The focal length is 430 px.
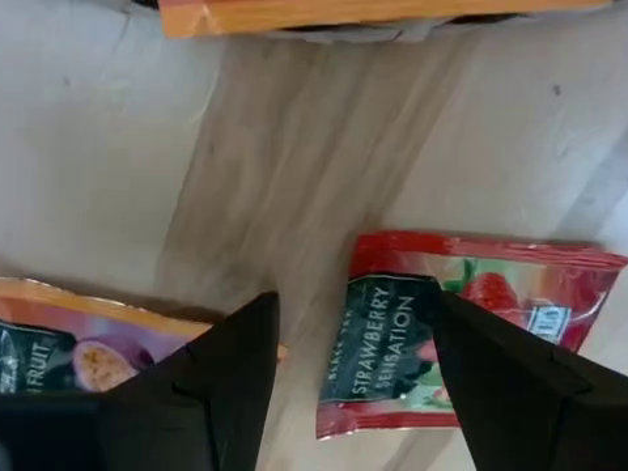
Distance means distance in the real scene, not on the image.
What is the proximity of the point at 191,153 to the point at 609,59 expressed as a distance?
3.54 inches

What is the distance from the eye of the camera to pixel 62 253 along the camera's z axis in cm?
9.4

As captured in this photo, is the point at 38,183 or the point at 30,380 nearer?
the point at 38,183

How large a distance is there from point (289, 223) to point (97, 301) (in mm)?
49

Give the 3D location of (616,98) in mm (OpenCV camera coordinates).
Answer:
(67, -30, 93)

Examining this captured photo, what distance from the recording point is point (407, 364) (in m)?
0.119

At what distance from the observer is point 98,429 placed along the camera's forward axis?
35 millimetres

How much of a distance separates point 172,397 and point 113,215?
4.9 cm

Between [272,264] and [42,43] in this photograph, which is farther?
[272,264]

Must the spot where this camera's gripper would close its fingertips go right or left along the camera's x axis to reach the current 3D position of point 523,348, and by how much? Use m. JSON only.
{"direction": "right", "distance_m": 0.025}

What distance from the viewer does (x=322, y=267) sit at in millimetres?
104

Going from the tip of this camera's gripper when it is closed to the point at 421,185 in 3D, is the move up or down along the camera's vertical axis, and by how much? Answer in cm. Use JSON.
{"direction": "up", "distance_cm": 3.2}

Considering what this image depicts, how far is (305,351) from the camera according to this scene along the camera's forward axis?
11.6 cm

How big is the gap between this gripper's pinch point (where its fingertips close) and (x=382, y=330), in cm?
0.9

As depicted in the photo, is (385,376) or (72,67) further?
(385,376)

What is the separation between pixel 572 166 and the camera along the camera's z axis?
99mm

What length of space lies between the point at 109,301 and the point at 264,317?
1.53 inches

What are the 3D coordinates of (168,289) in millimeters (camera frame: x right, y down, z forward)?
(-35, 13, 102)

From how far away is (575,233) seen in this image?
0.355 feet

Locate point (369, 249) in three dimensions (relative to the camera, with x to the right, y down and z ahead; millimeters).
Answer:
(13, 3, 102)

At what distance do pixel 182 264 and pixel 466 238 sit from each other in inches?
2.72

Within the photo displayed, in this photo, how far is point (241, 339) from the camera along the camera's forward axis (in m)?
0.078

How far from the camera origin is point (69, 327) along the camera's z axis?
0.334ft

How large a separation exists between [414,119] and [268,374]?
0.210 ft

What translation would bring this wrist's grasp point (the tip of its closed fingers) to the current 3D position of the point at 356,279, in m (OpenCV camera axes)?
(-0.001, -0.009, -0.004)
